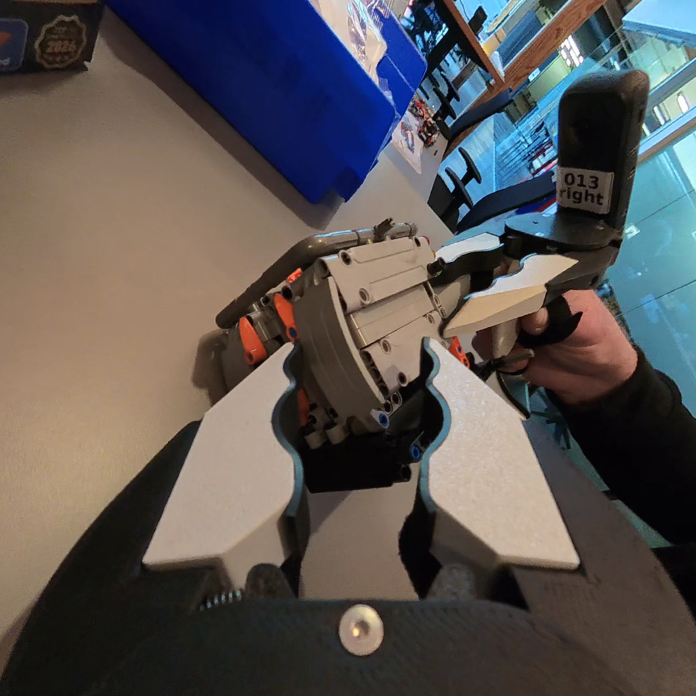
Question: The printed box located at (2,42) is how far from the camera? Answer in cm. No need to be exact.
Answer: 18

Question: camera to the brick-built model located at (366,336) distance pls
Answer in cm. No need to be exact.
Answer: 15

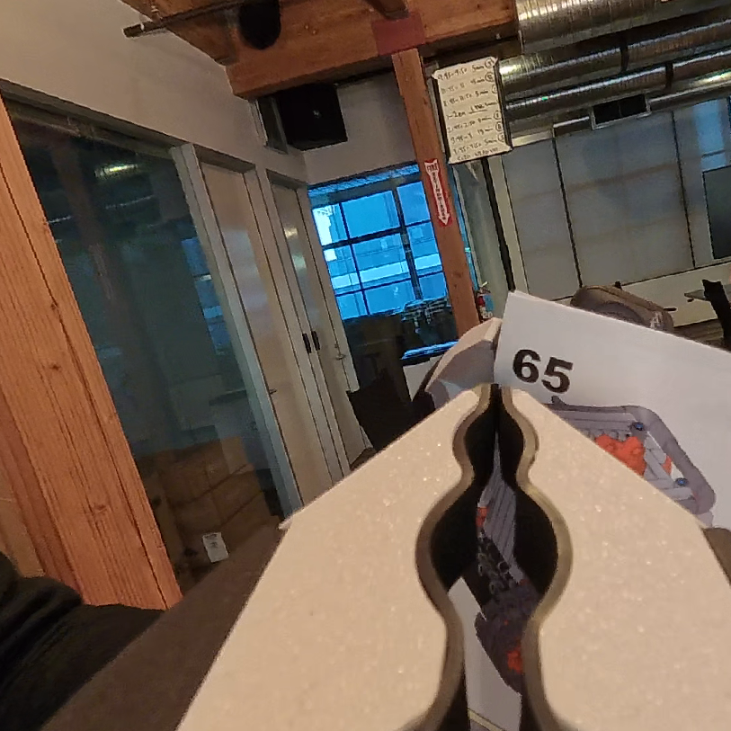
Question: The booklet located at (708,438) is how far from the camera? Answer in cm. No need to be exact.
Answer: 14

Question: camera to the surface at (154,60) distance pls
Answer in cm. No need to be exact.
Answer: 448

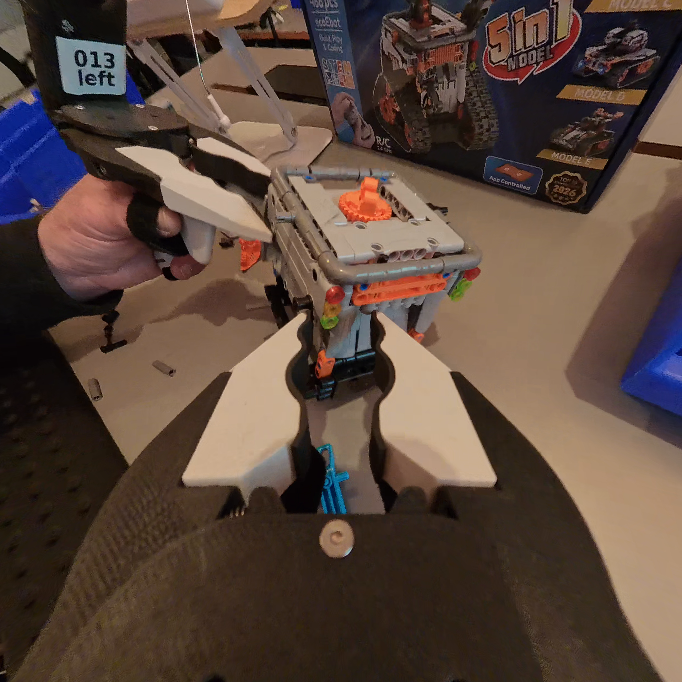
Question: The dark printed toy box located at (517,92) is how far from the camera? Answer in cm. No need to be exact.
Answer: 22

Question: camera to the model located at (369,236) distance pls
Answer in cm. No need to be exact.
Answer: 13

